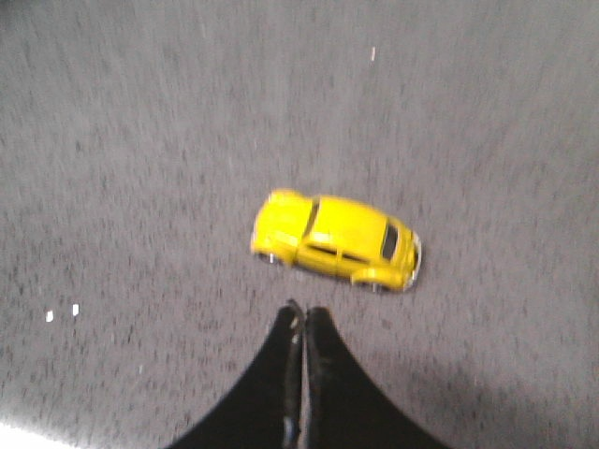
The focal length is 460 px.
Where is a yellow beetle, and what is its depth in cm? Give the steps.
Position in the image: (335, 236)
Edges: (256, 216), (420, 262)
Span in the image = sqrt((420 - 256)^2 + (262 - 216)^2) = 170 px
True span: about 11.0 cm
Distance from the camera = focal length * true span / span in the image = 460 * 11.0 / 170 = 29.8 cm
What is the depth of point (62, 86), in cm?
37.2
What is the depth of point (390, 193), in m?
0.334
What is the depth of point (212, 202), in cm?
32.6
